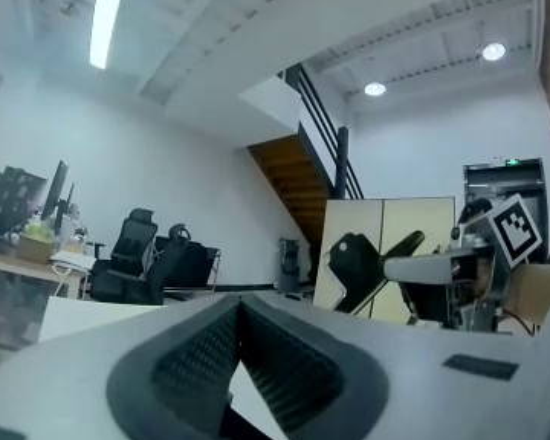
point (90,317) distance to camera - 67 centimeters
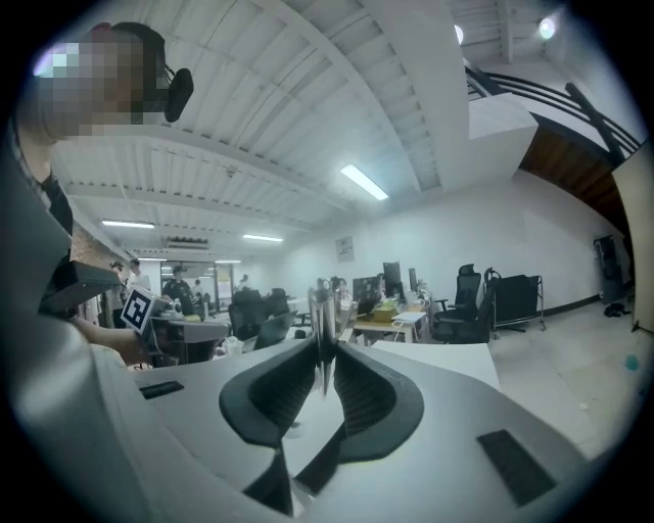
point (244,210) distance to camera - 356 centimeters
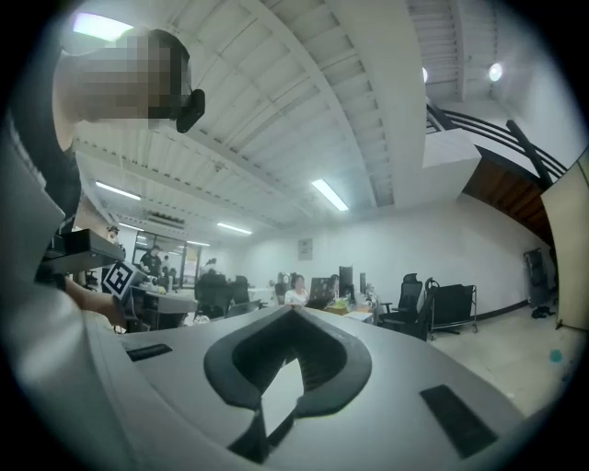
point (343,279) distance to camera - 177 centimeters
